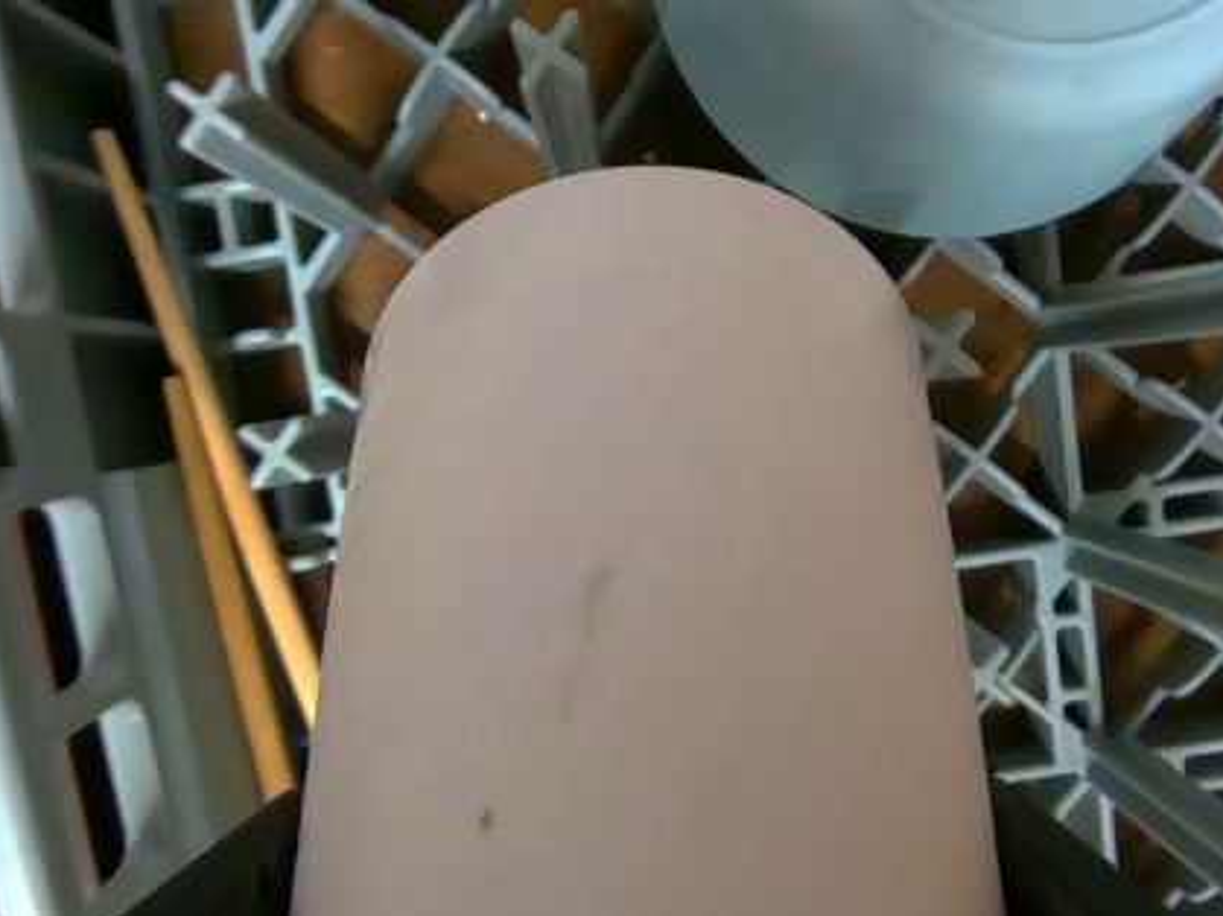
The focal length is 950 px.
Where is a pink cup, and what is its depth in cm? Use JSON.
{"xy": [640, 584], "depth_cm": 7.2}
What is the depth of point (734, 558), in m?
0.073
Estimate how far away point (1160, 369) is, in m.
0.220
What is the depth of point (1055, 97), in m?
0.140
